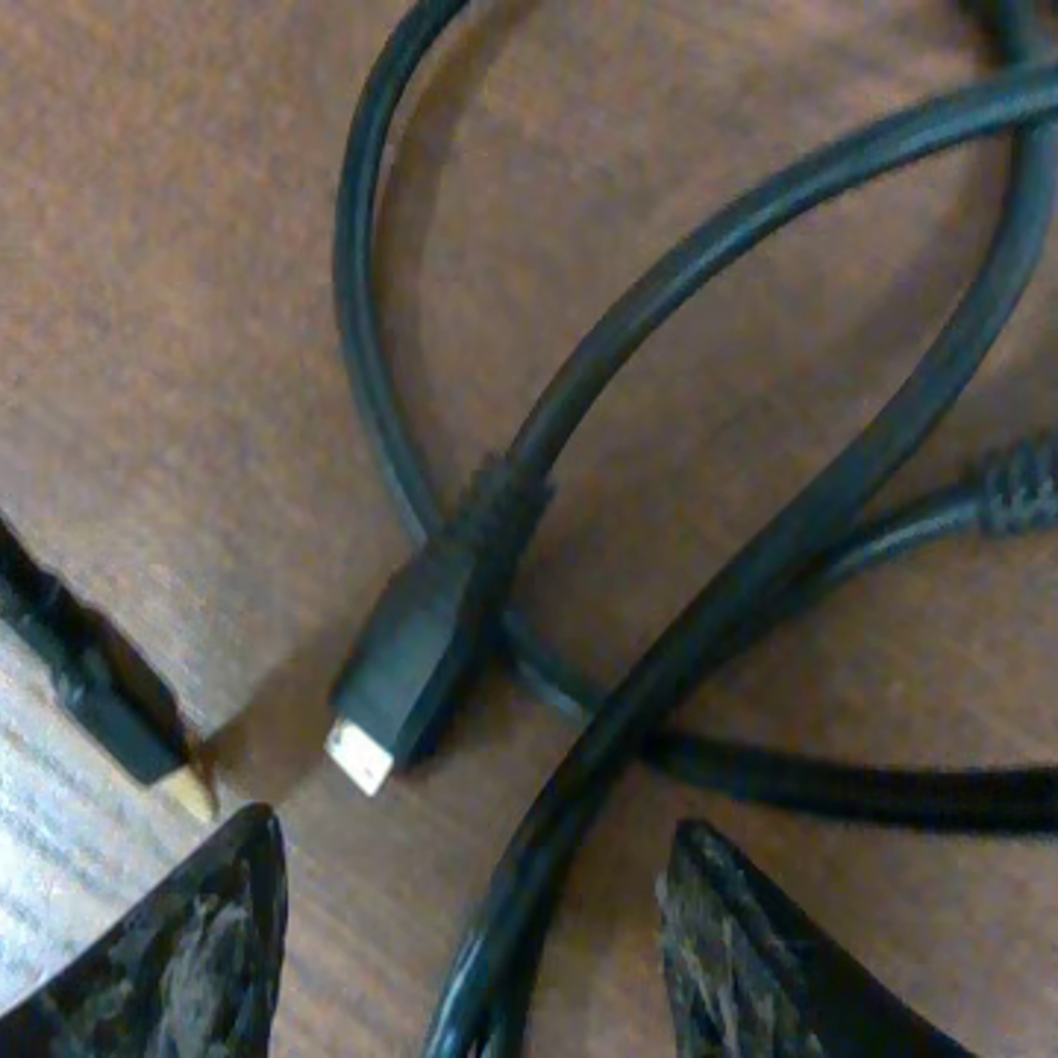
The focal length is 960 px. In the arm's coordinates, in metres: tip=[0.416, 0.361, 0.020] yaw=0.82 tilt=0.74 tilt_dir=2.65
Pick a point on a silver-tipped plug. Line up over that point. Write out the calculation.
Silver-tipped plug: pixel (401, 700)
Going straight down, the gripper lands at: (522, 862)
Gap right in the picture ≈ -0.013 m
Gap up in the picture ≈ 0.019 m
Picture right, in the arm's axes = (cos(yaw), sin(yaw)) = (cos(0.82), sin(0.82)) = (0.682, 0.731)
Picture up, in the arm's axes = (-sin(yaw), cos(yaw)) = (-0.731, 0.682)
Move = gap right × picture right + gap up × picture up = -0.013 × (0.682, 0.731) + 0.019 × (-0.731, 0.682) = (-0.023, 0.003) m
Goal = tip + move = (0.416, 0.361) + (-0.023, 0.003) = (0.393, 0.364) m
Length of the move = √((-0.023)² + 0.003²) = 0.023 m
Lined up before moving (within 0.02 m)? 0.023 ≥ 0.02, so no
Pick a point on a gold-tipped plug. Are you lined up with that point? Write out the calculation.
Gold-tipped plug: pixel (121, 709)
Going straight down, the gripper lands at: (522, 862)
Gap right in the picture ≈ -0.048 m
Gap up in the picture ≈ 0.018 m
Picture right, in the arm's axes = (cos(yaw), sin(yaw)) = (cos(0.82), sin(0.82)) = (0.682, 0.731)
Picture up, in the arm's axes = (-sin(yaw), cos(yaw)) = (-0.731, 0.682)
Move = gap right × picture right + gap up × picture up = -0.048 × (0.682, 0.731) + 0.018 × (-0.731, 0.682) = (-0.046, -0.023) m
Goal = tip + move = (0.416, 0.361) + (-0.046, -0.023) = (0.370, 0.338) m
Length of the move = √((-0.046)² + (-0.023)²) = 0.051 m
Lined up (within 0.02 m)? 0.051 ≥ 0.02, so no
